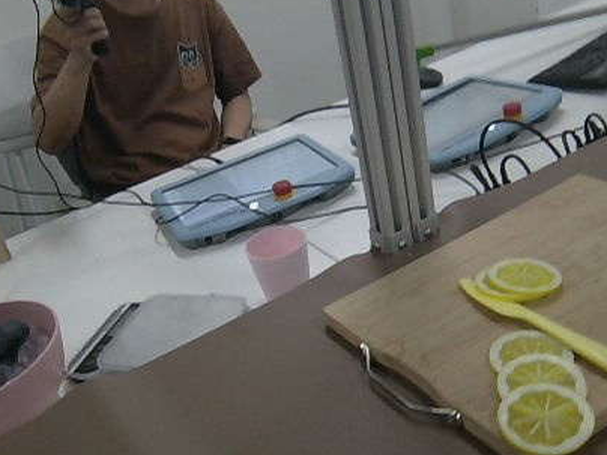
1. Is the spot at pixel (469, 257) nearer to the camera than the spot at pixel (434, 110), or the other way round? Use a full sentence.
Looking at the spot at pixel (434, 110) and the spot at pixel (469, 257), the camera sits closer to the spot at pixel (469, 257).
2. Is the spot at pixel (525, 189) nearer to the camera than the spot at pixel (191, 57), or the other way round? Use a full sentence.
Looking at the spot at pixel (191, 57) and the spot at pixel (525, 189), the camera sits closer to the spot at pixel (525, 189).
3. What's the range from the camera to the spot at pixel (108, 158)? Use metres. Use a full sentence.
In camera coordinates, the spot at pixel (108, 158) has a depth of 1.64 m.
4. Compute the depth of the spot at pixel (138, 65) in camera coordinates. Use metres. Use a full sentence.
Seen from the camera, the spot at pixel (138, 65) lies at a depth of 1.57 m.
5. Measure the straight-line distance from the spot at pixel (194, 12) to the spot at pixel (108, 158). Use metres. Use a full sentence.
As the crow flies, the spot at pixel (194, 12) to the spot at pixel (108, 158) is 0.39 m.
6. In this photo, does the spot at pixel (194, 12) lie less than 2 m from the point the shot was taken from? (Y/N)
Y
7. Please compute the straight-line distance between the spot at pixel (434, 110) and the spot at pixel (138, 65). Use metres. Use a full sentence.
The straight-line distance between the spot at pixel (434, 110) and the spot at pixel (138, 65) is 0.70 m.
